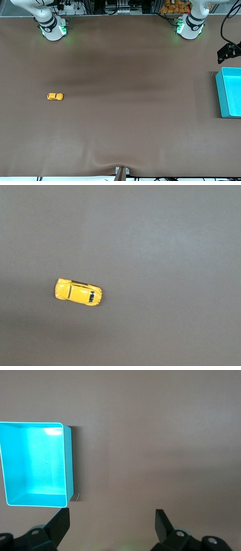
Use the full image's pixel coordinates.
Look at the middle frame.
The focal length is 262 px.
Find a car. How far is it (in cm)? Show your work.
Location: (78, 291)
Edges: (54, 287), (101, 297)
Size in pixels = sqrt((101 - 54)^2 + (297 - 287)^2) = 48 px
Real size: about 10.6 cm
Distance = focal length * real size / size in pixels = 262 * 10.6 / 48 = 57.9 cm
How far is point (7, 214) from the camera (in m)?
0.59
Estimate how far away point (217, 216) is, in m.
0.57
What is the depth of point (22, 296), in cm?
63.0
